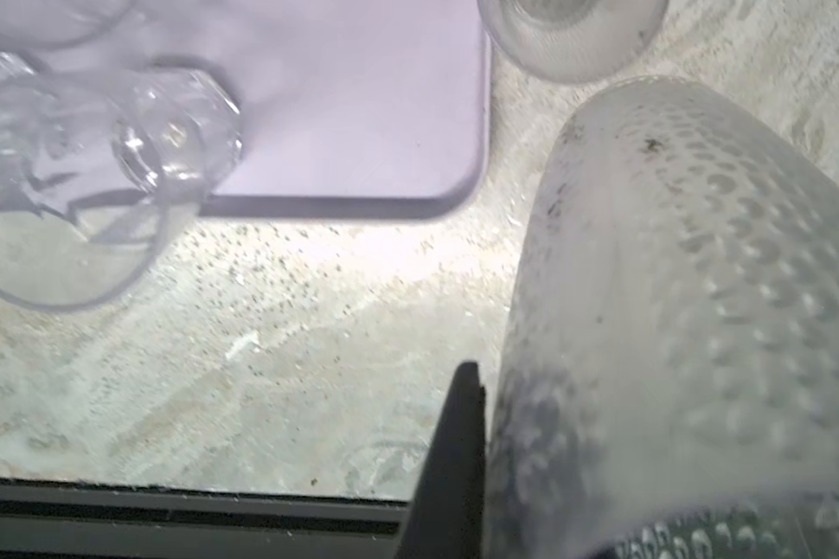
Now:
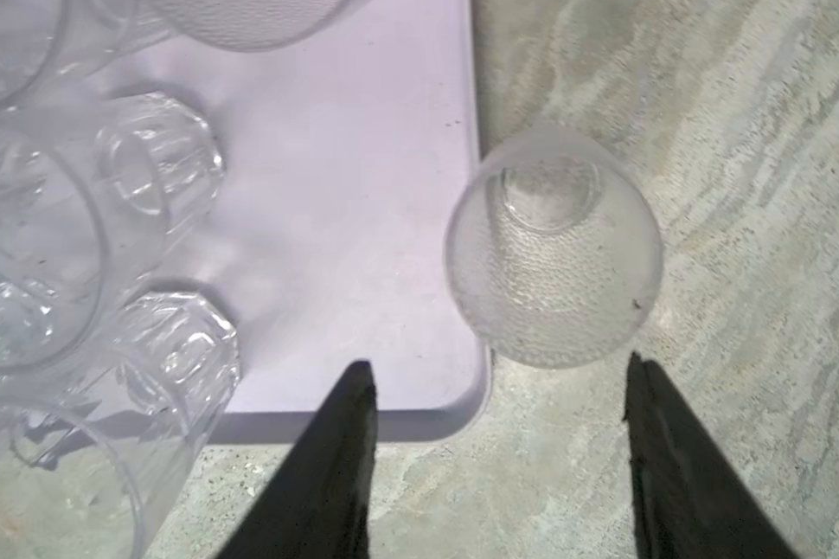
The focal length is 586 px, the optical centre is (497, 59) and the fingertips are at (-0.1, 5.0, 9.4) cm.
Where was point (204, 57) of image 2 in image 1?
out of view
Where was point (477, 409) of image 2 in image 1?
[468, 197]
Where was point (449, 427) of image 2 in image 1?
[441, 212]
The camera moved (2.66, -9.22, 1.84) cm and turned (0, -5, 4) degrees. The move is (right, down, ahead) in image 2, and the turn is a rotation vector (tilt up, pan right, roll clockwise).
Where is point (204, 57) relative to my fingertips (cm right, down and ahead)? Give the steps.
Match in image 1: out of view, so can't triangulate
Depth ≈ 27.3 cm
Right of the camera = (x − centre x) × depth ÷ focal length = (204 − 497) × 27.3 ÷ 586 = -13.7 cm
Down from the camera = (y − centre y) × depth ÷ focal length = (57 − 59) × 27.3 ÷ 586 = -0.1 cm
From the fingertips = (right, down, depth) − fingertips = (-13.7, -0.1, 27.3) − (-0.1, 5.0, 9.4) = (-13.6, -5.1, 17.9) cm
Between the fingers? no
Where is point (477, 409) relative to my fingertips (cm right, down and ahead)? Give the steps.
Match in image 1: (468, 197)
Lens distortion: small
Without the rotation = (468, 197) rotated by (0, 5, -4) degrees = (529, 197)
Parallax in y = 197 − 409 = -212 px
Pixels from centre = 197 − 59 = 138 px
Depth = (focal length × move down − pixels from centre × move ahead) ÷ parallax = (586 × (-9.22) − 138 × 1.84) ÷ (-212) = (-5402.92 − 253.92) ÷ (-212) = -5656.84 ÷ (-212) = 26.7 cm
Right of the camera ≈ -1.0 cm
Down from the camera ≈ 15.0 cm
From the fingertips = (right, down, depth) − fingertips = (-1.0, 15.0, 26.7) − (-0.1, 5.0, 9.4) = (-0.9, 10.0, 17.3) cm
Between the fingers? no
